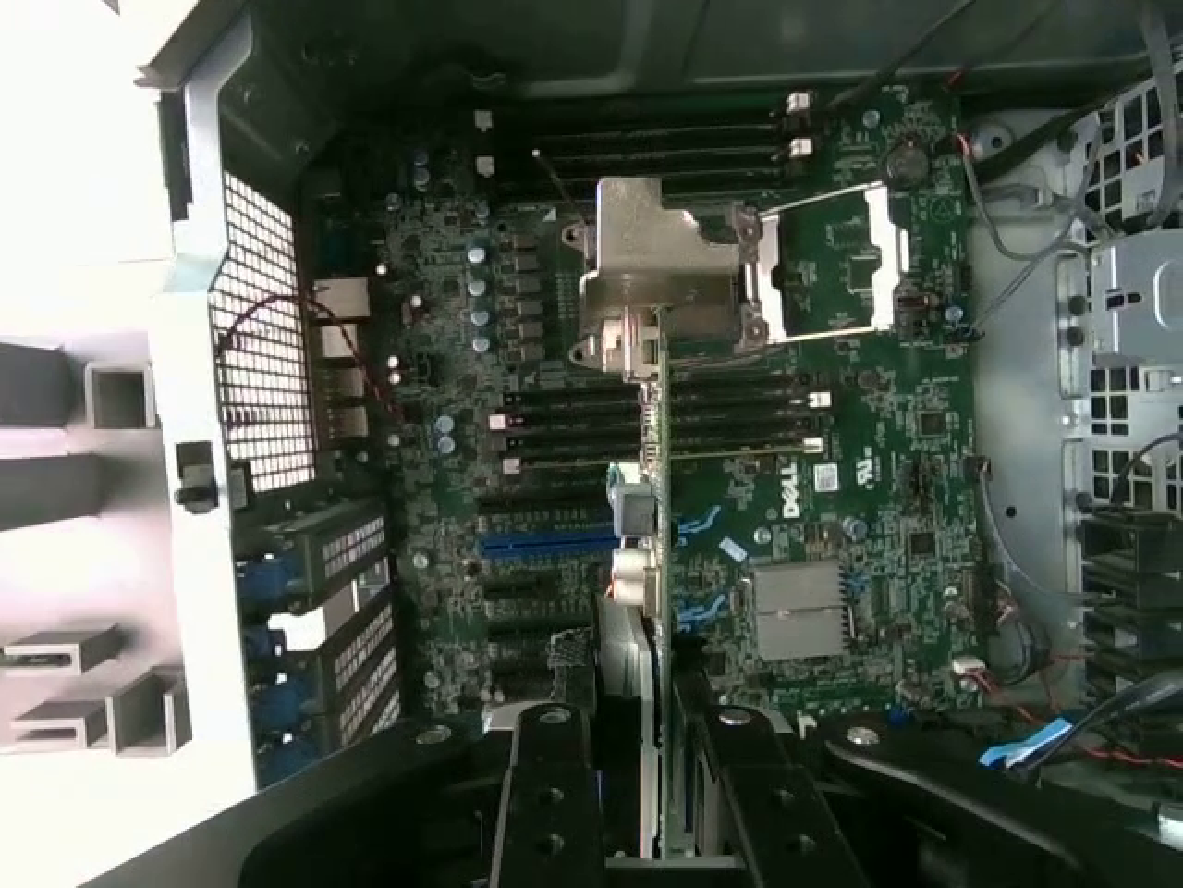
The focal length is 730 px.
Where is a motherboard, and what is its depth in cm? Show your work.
Pixel: (827, 555)
Opposite edges: (369, 426), (971, 394)
Size in the image = √((971 - 369)² + (426 - 394)²) = 603 px
Physical size ≈ 28.9 cm
Distance from the camera = focal length × physical size / size in the image = 730 × 28.9 / 603 = 35.0 cm
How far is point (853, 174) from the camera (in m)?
0.345
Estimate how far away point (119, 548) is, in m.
0.361
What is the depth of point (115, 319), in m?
0.360
